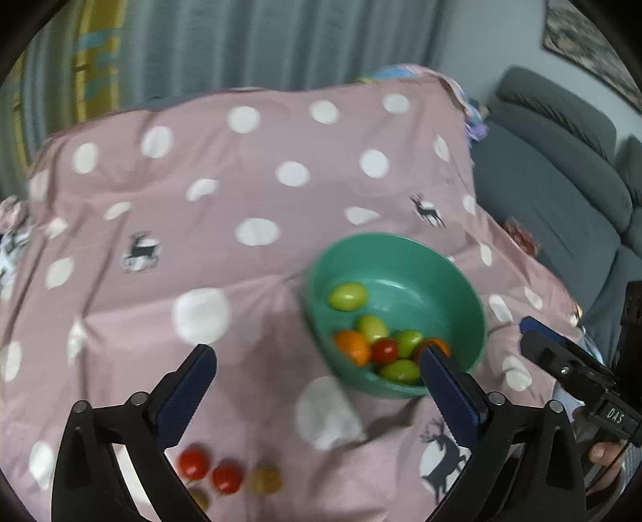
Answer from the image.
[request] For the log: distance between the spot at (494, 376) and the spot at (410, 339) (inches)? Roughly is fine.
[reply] It comes to 7 in.
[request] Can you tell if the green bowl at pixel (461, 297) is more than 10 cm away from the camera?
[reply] Yes.
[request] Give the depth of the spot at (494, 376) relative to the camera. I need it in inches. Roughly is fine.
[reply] 11 in or so.
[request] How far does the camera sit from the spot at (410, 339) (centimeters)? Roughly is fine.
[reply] I'd estimate 25 cm.
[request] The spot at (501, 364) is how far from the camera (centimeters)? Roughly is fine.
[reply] 28 cm or so.
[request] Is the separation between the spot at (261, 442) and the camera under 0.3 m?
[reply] Yes.
